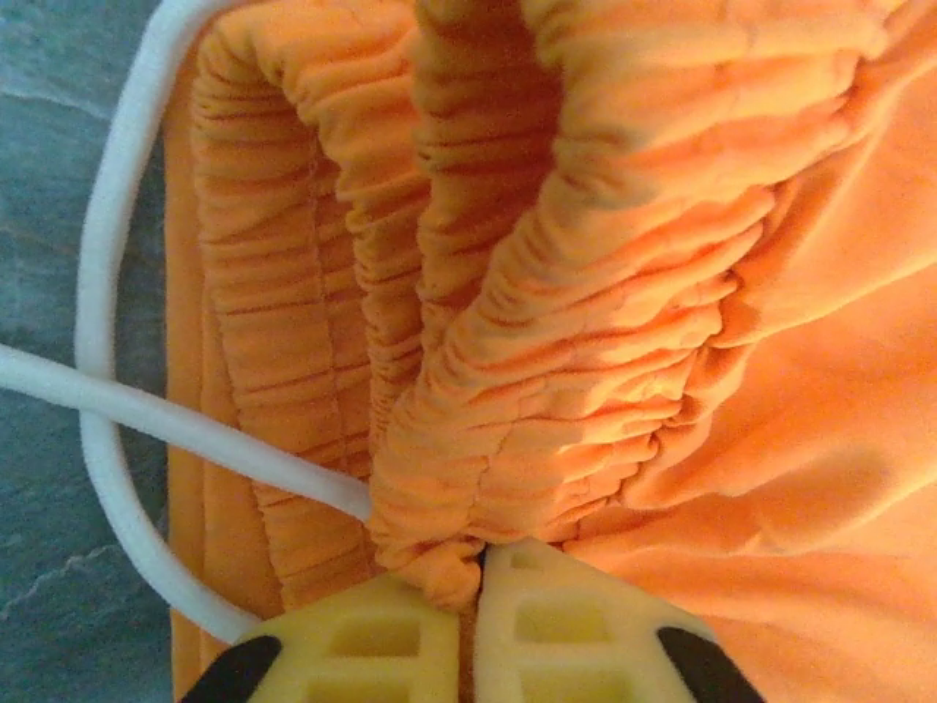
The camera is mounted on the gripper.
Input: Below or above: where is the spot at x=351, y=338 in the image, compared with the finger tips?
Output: above
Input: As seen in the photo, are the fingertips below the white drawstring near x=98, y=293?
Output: yes
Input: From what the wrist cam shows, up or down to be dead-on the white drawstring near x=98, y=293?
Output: up
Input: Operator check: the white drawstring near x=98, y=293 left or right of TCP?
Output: left
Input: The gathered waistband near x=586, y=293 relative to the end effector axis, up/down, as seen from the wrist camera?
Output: 2.0 inches up
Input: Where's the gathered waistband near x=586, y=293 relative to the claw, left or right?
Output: right
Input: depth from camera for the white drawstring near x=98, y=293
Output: 3.0 inches
